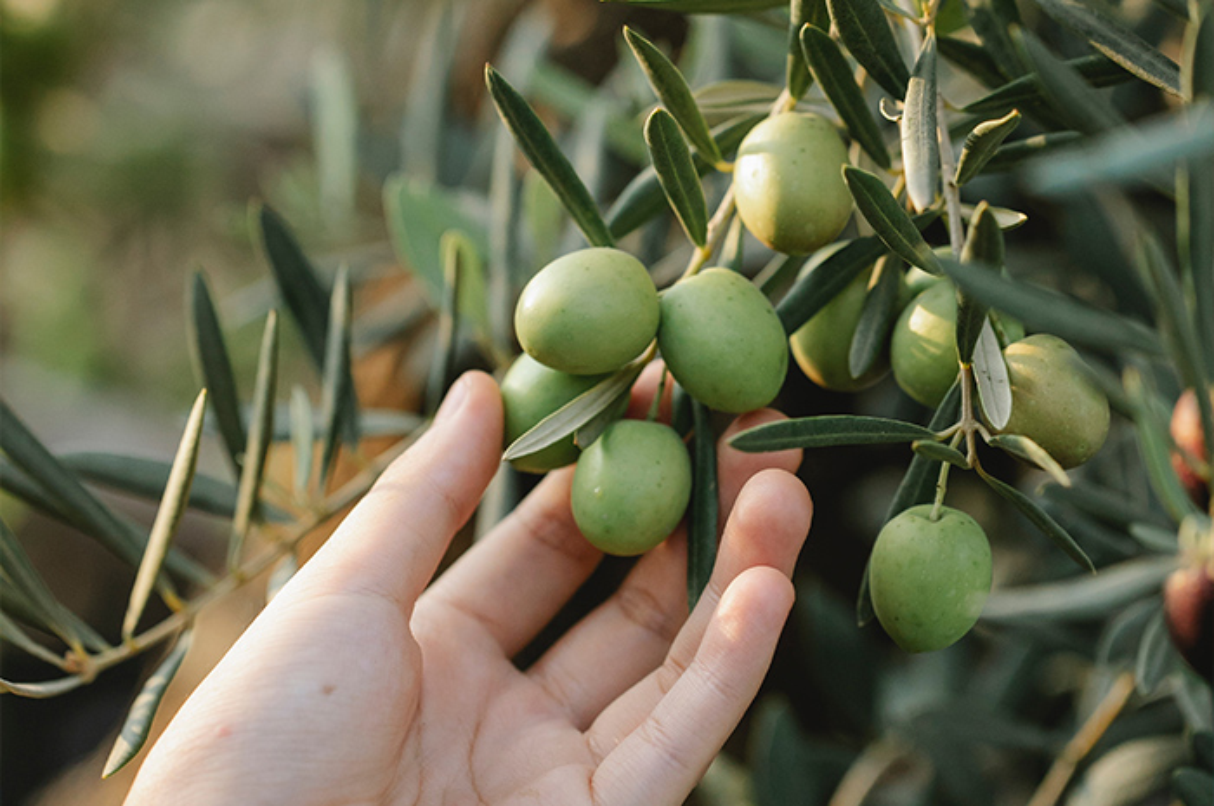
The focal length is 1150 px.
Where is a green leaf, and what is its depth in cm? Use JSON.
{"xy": [255, 437], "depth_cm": 22.4}
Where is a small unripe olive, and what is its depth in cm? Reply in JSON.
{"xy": [930, 578], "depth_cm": 17.3}
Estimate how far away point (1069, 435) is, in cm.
17.2
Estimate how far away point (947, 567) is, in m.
0.173
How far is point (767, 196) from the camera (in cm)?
18.2
